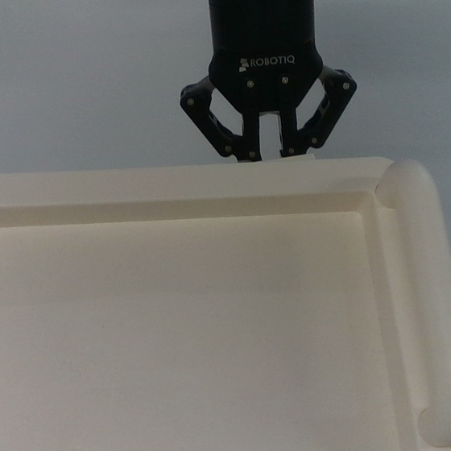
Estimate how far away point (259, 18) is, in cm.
48.2
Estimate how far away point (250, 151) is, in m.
0.55
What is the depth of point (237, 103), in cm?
53.2
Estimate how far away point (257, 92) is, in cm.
52.0
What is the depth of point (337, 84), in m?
0.53
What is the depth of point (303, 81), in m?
0.53
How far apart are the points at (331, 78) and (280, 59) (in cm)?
4.2
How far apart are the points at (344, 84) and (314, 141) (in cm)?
4.8
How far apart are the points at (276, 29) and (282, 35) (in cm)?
0.6
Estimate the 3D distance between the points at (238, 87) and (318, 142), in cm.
7.4
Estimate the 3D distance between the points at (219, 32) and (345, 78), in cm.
10.1
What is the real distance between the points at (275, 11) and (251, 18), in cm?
1.6
